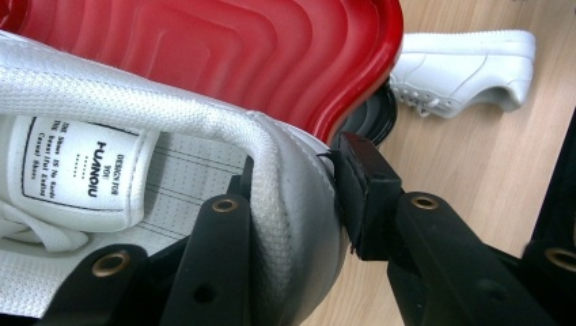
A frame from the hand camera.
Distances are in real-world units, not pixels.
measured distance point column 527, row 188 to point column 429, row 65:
9.4 in
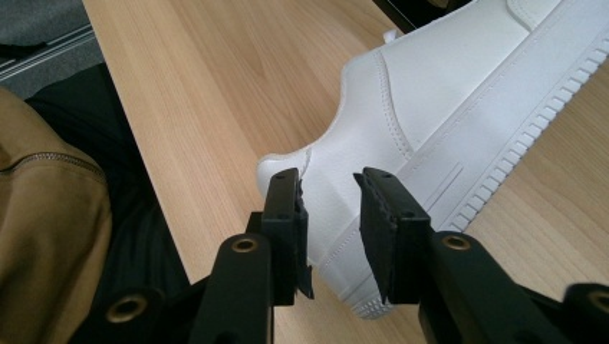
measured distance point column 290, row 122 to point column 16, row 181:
9.6 in
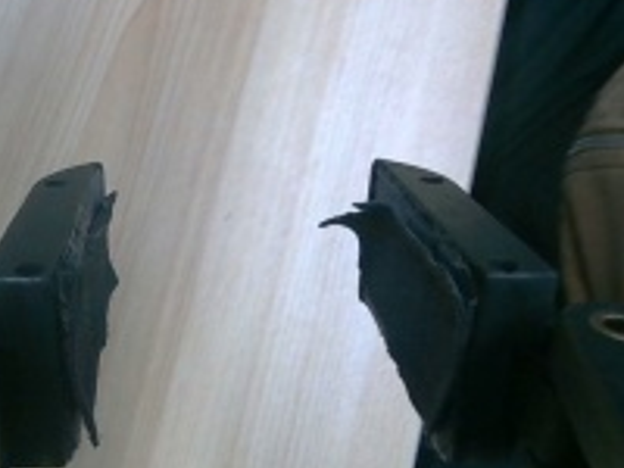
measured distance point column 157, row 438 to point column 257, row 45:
5.3 in
